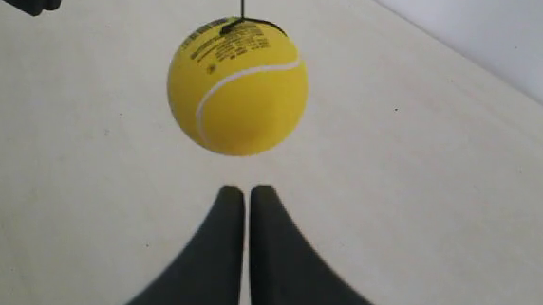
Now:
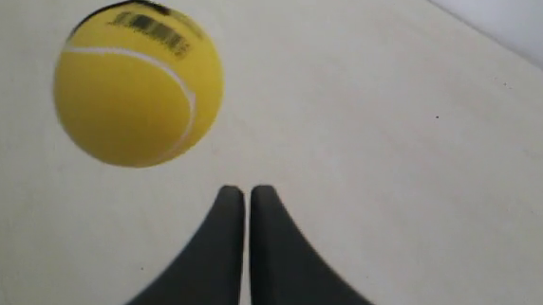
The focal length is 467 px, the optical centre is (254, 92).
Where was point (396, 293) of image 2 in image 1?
[368, 257]
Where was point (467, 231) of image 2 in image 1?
[424, 205]
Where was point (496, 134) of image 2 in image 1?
[445, 124]
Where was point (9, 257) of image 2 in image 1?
[23, 240]
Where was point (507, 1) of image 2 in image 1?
[453, 8]
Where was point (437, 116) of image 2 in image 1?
[395, 109]
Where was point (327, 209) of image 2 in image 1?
[307, 191]
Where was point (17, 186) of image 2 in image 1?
[21, 177]
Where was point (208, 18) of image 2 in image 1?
[185, 20]
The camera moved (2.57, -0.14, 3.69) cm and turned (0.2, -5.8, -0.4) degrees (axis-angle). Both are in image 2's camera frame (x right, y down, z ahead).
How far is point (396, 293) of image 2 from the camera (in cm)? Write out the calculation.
Same point in image 1: (368, 257)
Lens distortion: small
With the camera's turn undone = (368, 257) rotated by (-0.2, 5.8, 0.4) degrees = (419, 265)
Disparity in y = 265 - 293 = -28 px
Pixels from centre = 265 - 92 = 173 px
Depth = (focal length * move down - pixels from centre * move ahead) / disparity = (467 * (-0.14) - 173 * 3.69) / (-28) = (-65.38 - 638.37) / (-28) = -703.75 / (-28) = 25.1 cm
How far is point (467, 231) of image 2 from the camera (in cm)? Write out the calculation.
Same point in image 1: (424, 205)
Lens distortion: small
With the camera's turn undone = (424, 205) rotated by (-0.2, 5.8, 0.4) degrees = (479, 213)
Disparity in y = 213 - 231 = -18 px
Pixels from centre = 213 - 92 = 121 px
Depth = (focal length * move down - pixels from centre * move ahead) / disparity = (467 * (-0.14) - 121 * 3.69) / (-18) = (-65.38 - 446.49) / (-18) = -511.87 / (-18) = 28.4 cm
